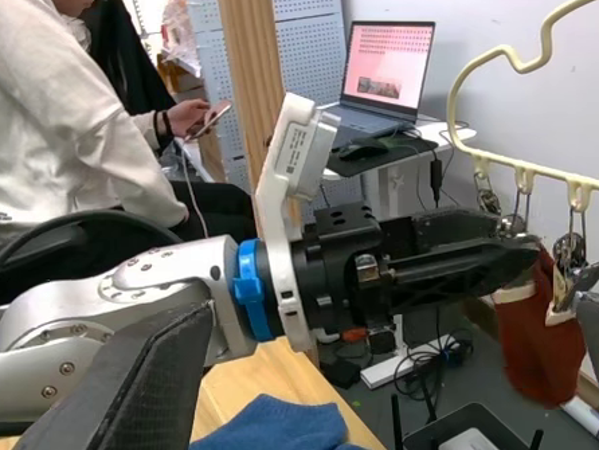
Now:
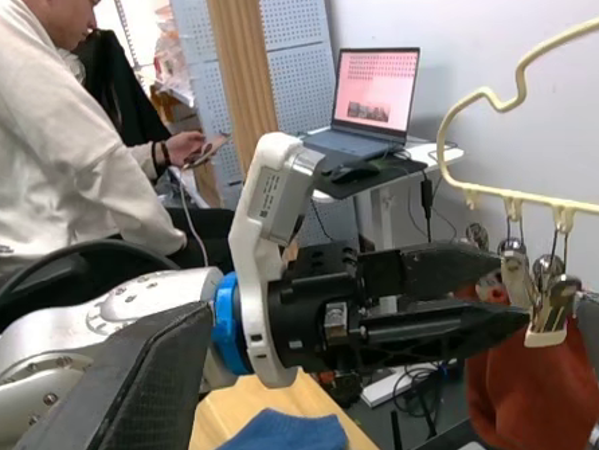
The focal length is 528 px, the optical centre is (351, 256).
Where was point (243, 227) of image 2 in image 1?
moved
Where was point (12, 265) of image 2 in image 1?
[10, 232]
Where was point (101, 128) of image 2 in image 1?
[103, 92]
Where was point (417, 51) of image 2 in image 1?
[431, 26]
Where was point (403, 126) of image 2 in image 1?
[414, 104]
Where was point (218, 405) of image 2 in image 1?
[214, 388]
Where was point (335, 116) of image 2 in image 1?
[344, 91]
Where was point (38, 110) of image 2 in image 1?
[39, 72]
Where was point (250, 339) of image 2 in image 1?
moved
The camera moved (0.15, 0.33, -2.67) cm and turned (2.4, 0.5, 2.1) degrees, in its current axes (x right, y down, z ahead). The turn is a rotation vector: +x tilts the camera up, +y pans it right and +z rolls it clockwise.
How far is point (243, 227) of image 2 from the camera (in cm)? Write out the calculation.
Same point in image 1: it moved, so can't triangulate
Depth ≈ 24.1 cm
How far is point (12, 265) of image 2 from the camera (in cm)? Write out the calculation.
Same point in image 1: (10, 232)
Lens distortion: small
Without the rotation = (10, 232) rotated by (-2.4, -0.5, -2.1) degrees = (3, 267)
Shift in x = 3 - 12 = -9 px, too small to triangulate
Depth ≈ 102.9 cm
